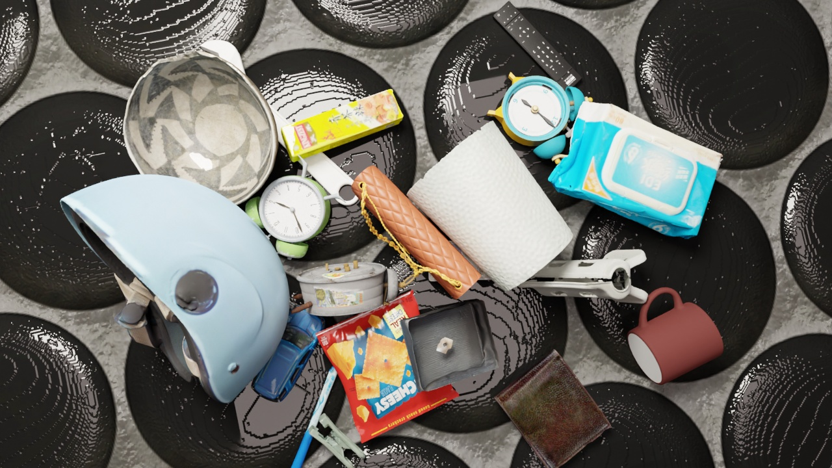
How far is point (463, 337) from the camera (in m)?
0.711
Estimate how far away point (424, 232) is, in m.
0.665
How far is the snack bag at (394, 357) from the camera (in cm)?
72.7
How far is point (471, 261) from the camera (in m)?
0.751
